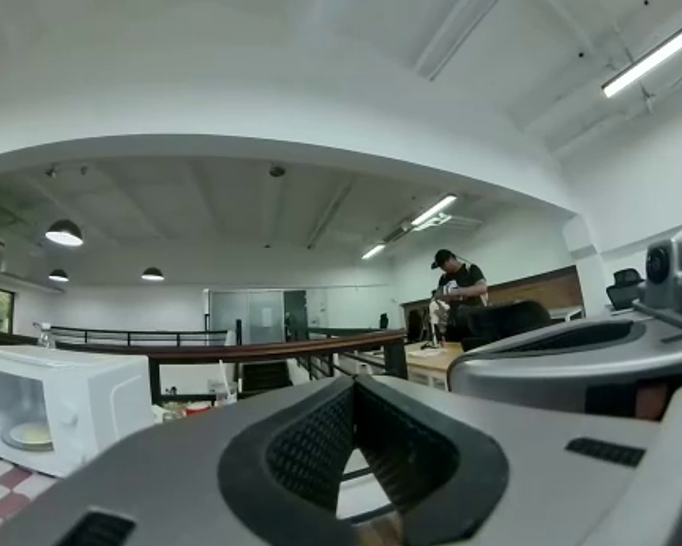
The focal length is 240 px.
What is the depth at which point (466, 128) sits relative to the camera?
6.324 feet

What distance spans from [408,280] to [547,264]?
3.188 metres

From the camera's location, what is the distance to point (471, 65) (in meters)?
1.734

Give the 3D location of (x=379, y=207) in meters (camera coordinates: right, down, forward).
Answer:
(0.754, -1.277, 4.495)

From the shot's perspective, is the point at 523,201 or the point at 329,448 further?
the point at 523,201

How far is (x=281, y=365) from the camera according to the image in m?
5.798

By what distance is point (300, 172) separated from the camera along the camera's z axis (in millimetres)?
3333

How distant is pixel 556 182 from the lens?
2450 mm

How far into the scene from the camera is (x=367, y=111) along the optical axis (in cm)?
155.9

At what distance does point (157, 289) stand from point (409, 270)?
606.4cm

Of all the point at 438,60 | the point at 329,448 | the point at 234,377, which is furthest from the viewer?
the point at 234,377

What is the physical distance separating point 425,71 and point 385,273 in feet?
15.272

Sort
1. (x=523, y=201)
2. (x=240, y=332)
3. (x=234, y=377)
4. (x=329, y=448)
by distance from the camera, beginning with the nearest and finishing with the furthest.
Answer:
(x=329, y=448)
(x=523, y=201)
(x=234, y=377)
(x=240, y=332)

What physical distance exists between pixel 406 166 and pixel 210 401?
182.0cm

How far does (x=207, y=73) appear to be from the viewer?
1.212 meters

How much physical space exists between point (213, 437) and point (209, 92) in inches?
73.30

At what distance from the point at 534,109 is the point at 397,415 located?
3844mm

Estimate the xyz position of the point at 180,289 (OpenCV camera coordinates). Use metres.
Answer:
(-3.712, 0.427, 4.976)

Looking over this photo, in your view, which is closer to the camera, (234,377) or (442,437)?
(442,437)

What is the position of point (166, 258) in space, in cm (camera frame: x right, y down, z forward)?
(-405.1, -29.6, 485.2)

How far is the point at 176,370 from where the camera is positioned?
3.974m

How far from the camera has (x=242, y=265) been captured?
5441 millimetres

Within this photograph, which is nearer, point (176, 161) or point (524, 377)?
point (524, 377)
